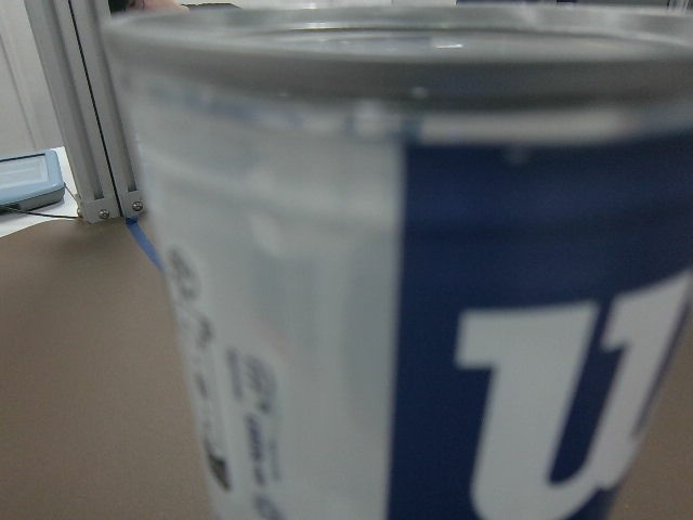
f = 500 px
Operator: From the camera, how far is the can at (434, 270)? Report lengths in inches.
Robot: 5.9
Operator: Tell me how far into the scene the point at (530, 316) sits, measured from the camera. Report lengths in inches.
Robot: 6.4
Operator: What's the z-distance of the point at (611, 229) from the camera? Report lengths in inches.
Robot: 7.1
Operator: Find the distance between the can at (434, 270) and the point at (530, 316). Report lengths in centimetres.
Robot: 3.9
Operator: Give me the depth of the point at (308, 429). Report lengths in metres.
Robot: 0.155
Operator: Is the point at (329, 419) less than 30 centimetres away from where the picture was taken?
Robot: Yes.
